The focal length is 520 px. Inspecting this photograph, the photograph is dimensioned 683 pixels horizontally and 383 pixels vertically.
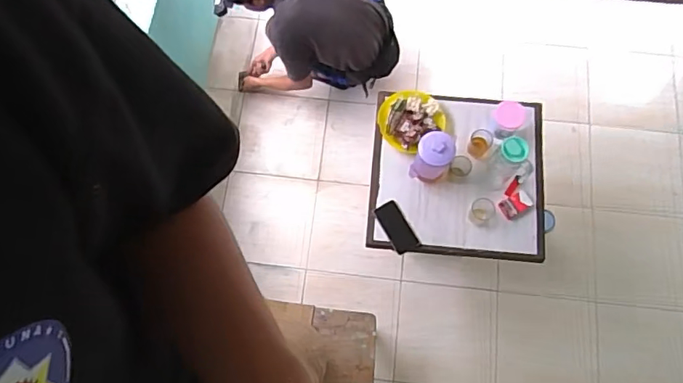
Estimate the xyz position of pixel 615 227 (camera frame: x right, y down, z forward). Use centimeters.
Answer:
(122.6, 16.1, 232.7)

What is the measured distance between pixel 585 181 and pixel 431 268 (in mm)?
813

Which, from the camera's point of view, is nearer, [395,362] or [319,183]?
[395,362]

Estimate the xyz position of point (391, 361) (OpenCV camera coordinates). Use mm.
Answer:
(198, 669, 2040)

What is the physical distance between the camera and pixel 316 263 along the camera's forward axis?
7.182ft

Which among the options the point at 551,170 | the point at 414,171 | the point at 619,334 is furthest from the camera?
the point at 551,170

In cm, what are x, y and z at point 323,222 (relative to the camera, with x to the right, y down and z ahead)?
(-7.7, 13.4, 225.3)

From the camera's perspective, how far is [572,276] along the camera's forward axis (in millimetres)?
2131

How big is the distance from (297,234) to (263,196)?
23.0 centimetres

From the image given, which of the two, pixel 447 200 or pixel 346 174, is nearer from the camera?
pixel 447 200

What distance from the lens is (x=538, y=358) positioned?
2.05 m

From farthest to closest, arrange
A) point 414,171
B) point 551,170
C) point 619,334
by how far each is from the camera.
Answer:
point 551,170 → point 619,334 → point 414,171

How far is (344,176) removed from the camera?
7.601 ft

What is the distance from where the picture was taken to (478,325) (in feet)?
6.86

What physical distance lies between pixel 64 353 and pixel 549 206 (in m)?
2.27

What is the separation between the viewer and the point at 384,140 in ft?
5.49

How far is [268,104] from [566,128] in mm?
1367

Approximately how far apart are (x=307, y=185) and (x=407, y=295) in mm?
647

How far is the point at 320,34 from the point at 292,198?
713 millimetres

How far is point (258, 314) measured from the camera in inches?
13.82

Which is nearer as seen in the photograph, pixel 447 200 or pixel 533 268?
pixel 447 200

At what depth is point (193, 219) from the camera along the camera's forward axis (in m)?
0.35

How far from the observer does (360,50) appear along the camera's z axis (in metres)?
2.10
